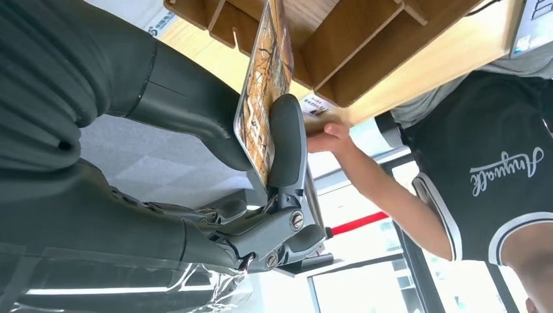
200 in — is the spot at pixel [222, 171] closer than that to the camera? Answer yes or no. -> yes
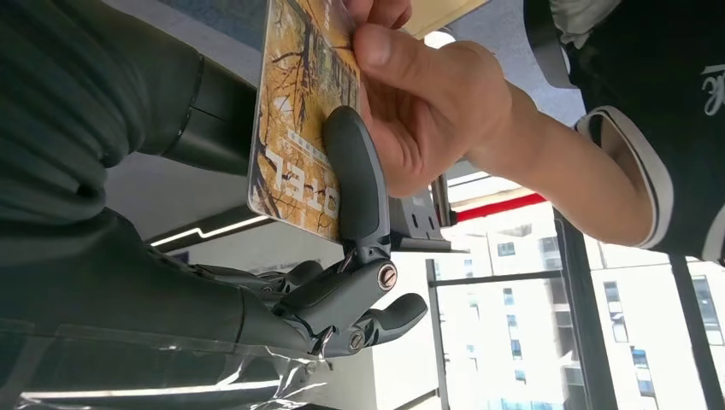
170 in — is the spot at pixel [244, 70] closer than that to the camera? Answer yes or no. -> yes
